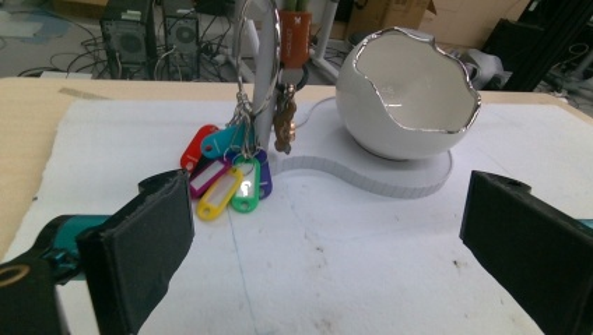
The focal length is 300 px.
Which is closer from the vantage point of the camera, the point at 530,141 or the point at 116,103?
the point at 116,103

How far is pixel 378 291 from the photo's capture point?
214 millimetres

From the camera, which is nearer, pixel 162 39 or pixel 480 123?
pixel 480 123

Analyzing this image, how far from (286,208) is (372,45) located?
0.179 m

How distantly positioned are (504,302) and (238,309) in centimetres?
19.7

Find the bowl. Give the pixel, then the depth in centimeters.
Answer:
(409, 95), 34.4 centimeters

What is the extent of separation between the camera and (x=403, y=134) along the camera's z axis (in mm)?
258

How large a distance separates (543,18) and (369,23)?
202.0cm

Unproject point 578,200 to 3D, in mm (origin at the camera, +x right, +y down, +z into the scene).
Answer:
(326, 38, 349)

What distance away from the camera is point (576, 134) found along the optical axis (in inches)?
19.49

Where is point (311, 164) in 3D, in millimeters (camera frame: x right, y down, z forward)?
(14, -3, 292)

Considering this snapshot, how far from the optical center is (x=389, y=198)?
287 mm

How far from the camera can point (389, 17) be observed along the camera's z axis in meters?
2.034

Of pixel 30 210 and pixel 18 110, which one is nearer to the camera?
pixel 30 210

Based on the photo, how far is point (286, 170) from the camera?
0.939 feet

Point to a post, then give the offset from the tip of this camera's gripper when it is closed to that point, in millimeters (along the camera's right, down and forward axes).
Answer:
(266, 84), offset (-33, -71, 119)

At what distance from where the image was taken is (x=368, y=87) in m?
0.255

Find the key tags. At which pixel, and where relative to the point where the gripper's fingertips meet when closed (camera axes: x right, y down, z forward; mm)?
(228, 173), offset (-64, -2, 129)

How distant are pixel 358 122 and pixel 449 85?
0.383 feet

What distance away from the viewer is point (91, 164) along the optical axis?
0.812ft
